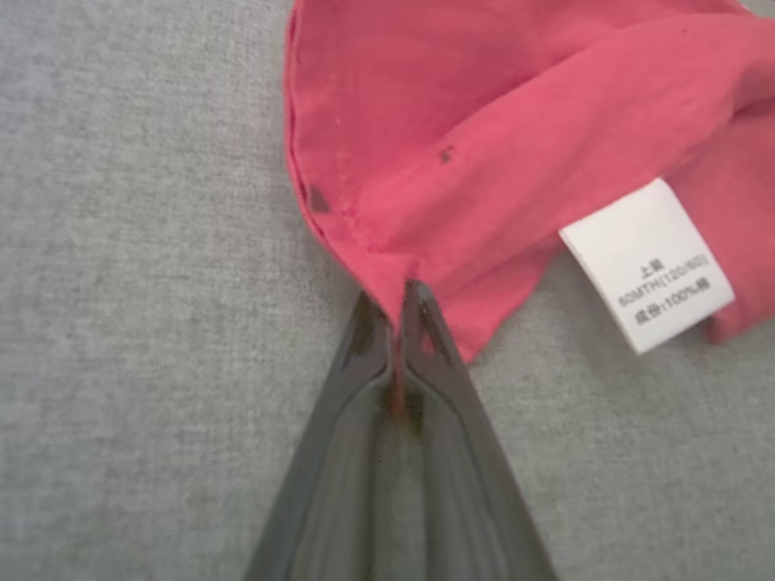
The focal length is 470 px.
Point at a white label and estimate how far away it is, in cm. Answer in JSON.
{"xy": [637, 244], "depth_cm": 10.5}
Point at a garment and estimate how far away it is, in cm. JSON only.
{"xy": [530, 68], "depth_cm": 12.1}
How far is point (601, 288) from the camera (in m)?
0.104
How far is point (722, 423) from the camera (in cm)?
11.8
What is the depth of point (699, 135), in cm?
10.7
